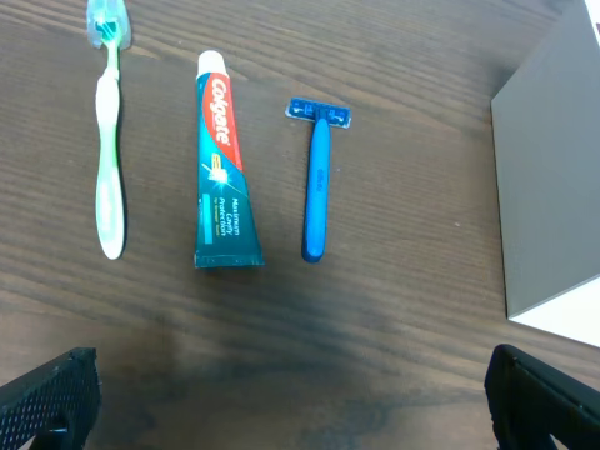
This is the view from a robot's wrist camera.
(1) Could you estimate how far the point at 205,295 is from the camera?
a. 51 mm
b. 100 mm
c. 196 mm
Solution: c
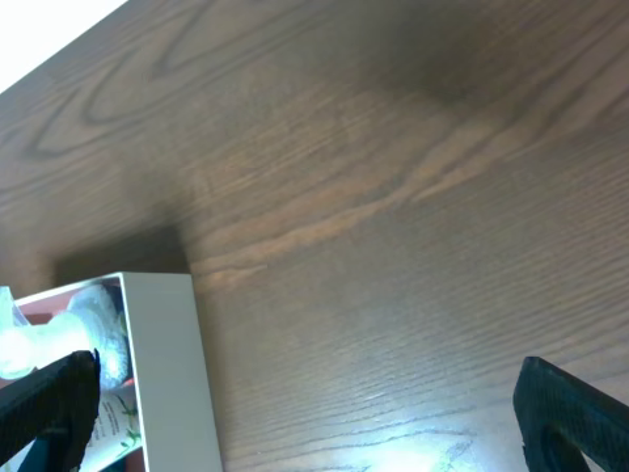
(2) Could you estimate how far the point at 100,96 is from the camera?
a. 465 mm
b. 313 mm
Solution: a
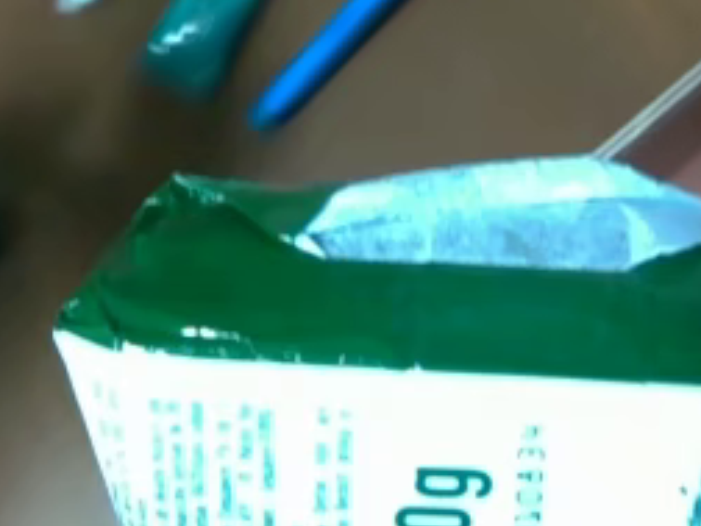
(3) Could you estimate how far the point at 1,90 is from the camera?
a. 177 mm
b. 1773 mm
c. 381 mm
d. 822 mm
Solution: c
